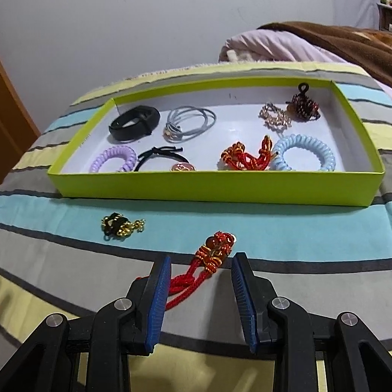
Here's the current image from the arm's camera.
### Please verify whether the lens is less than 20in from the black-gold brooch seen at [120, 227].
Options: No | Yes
Yes

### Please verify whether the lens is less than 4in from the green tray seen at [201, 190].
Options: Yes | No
No

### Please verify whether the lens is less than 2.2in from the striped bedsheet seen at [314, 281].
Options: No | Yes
No

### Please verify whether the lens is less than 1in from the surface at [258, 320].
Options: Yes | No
No

